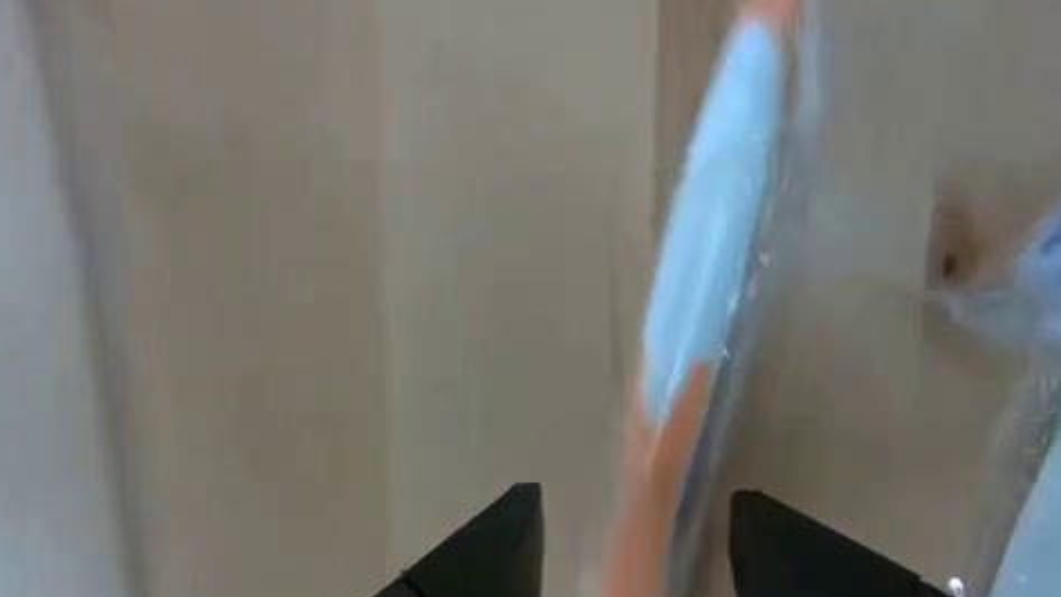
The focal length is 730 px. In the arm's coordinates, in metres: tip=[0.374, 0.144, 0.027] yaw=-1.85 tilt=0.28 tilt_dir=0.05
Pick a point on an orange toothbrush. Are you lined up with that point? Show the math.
Orange toothbrush: at (689, 362)
Spot straight below the gripper: (639, 495)
Gap right in the image ≈ 0.009 m
Gap up in the image ≈ 0.023 m
Image right, in the arm's axes = (cos(yaw), sin(yaw)) = (cos(-1.85), sin(-1.85)) = (-0.276, -0.961)
Image up, in the arm's axes = (-sin(yaw), cos(yaw)) = (0.961, -0.276)
Move = gap right × image right + gap up × image up = 0.009 × (-0.276, -0.961) + 0.023 × (0.961, -0.276) = (0.020, -0.015) m
Target = tip + move = (0.374, 0.144) + (0.020, -0.015) = (0.394, 0.129) m
Length of the move = √(0.020² + (-0.015)²) = 0.025 m
Lined up (within 0.02 m)? 0.025 ≥ 0.02, so no
